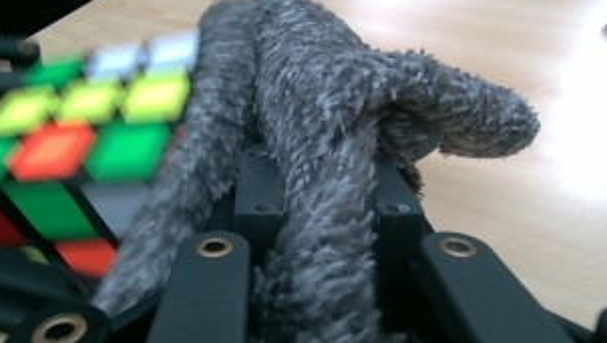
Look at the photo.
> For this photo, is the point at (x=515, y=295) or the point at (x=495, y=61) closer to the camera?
The point at (x=515, y=295) sits closer.
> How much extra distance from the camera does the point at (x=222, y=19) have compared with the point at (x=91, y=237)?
About 3.6 cm.
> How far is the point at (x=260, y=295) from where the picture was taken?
Roughly 7.2 cm from the viewpoint.
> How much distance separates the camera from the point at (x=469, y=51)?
It's roughly 36.2 cm from the lens.
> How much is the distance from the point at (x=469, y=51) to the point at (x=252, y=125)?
I'd say 31.5 cm.
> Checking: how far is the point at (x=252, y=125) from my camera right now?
Depth: 9.8 cm.
